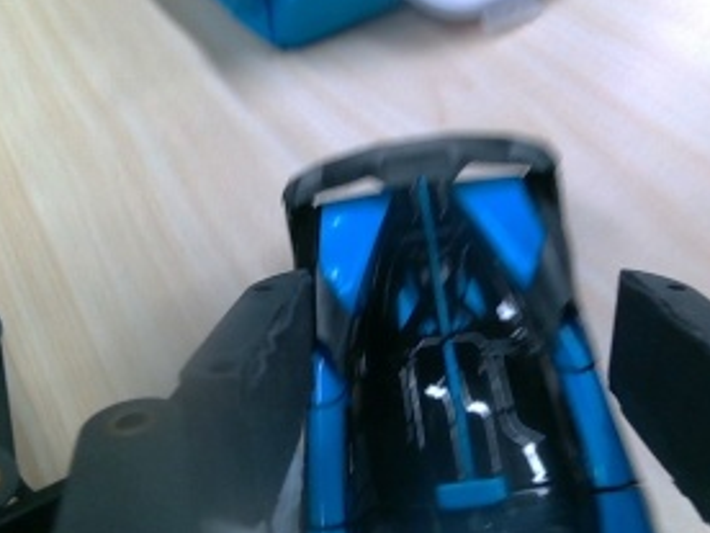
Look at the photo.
The real-world distance between the surface at 562,459 and the surface at 32,63 is approximately 27.5 cm.
The real-world distance between the surface at 14,287 and the surface at 536,325 is approximately 16.2 cm.
The real-world distance between the surface at 649,333 and the surface at 639,83 is approximately 14.9 cm.
Relative to the camera, the surface at 639,83 sits at a depth of 19.1 cm.
